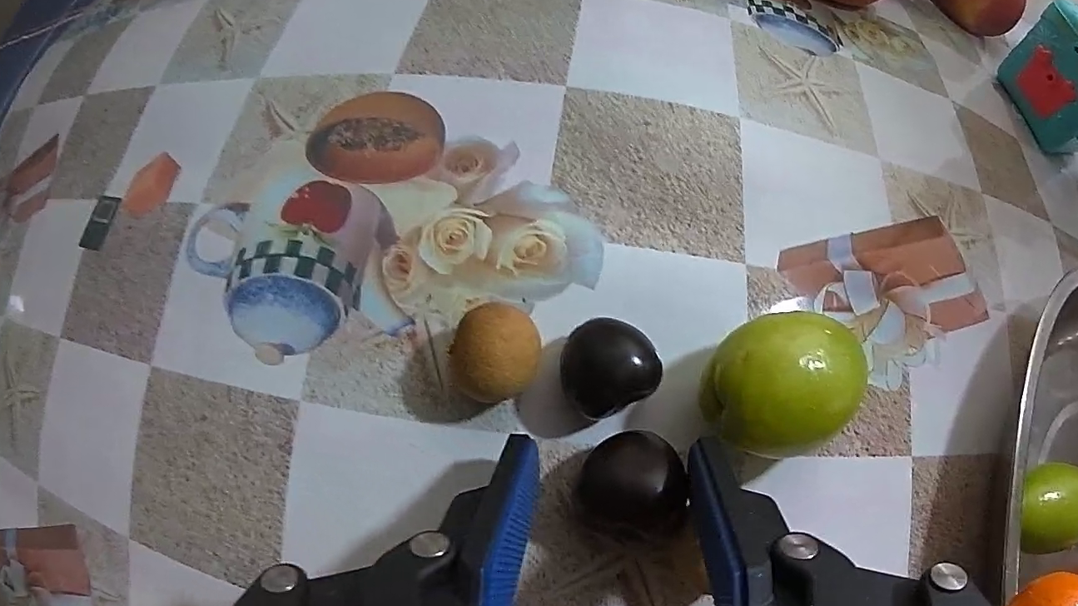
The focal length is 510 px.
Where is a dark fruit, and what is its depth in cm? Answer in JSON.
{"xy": [609, 360], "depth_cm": 12.9}
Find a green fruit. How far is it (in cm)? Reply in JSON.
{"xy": [786, 379], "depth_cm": 11.7}
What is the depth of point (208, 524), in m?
0.112
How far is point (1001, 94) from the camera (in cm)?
23.9
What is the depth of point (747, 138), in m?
0.181
